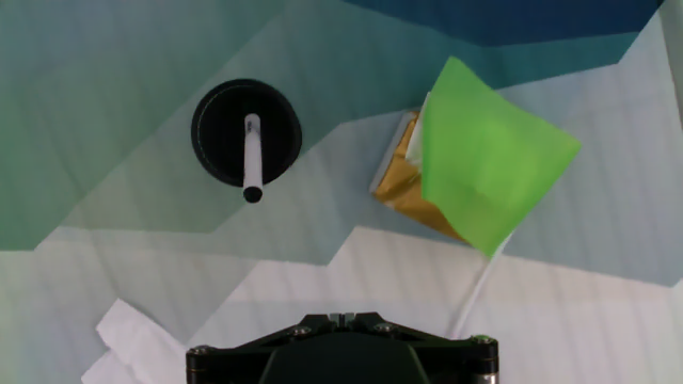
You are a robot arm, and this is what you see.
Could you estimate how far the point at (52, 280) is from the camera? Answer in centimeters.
51.0
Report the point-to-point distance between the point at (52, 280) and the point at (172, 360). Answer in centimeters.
15.1
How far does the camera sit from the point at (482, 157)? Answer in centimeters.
45.8
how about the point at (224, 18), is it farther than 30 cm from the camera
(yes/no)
Yes.
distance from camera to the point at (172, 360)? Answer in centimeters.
51.8
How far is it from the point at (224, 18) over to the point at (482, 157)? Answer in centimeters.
29.2
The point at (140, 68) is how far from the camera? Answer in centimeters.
49.2
